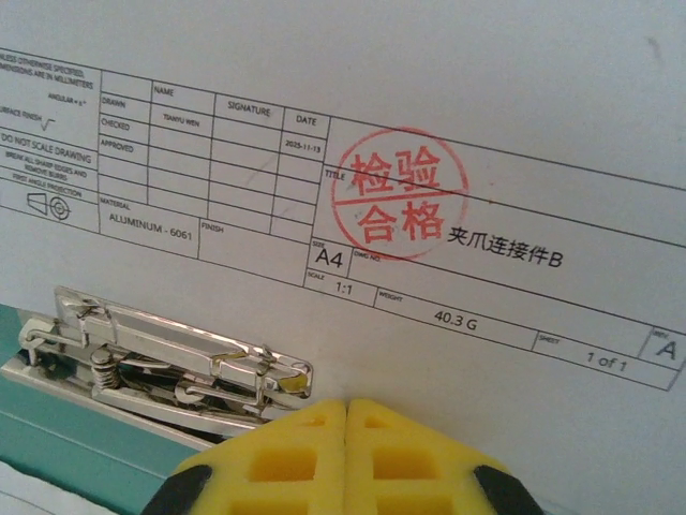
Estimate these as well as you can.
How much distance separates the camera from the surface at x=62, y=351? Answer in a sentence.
I'd estimate 0.108 m.

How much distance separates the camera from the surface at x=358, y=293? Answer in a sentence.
I'd estimate 0.081 m.

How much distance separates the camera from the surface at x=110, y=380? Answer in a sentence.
I'd estimate 0.106 m.

